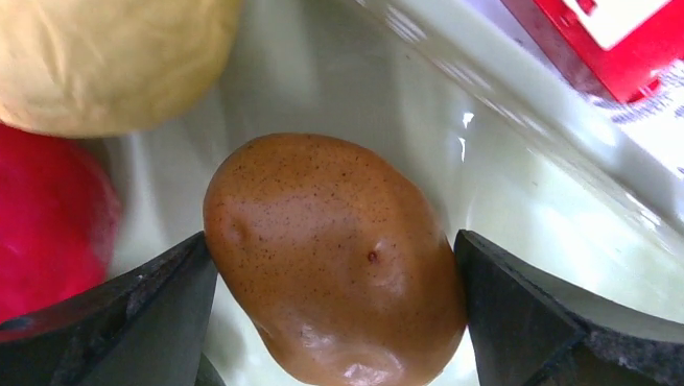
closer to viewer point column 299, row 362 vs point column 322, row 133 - Point column 299, row 362
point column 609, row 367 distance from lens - 61 mm
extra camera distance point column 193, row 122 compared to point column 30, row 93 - 66 mm
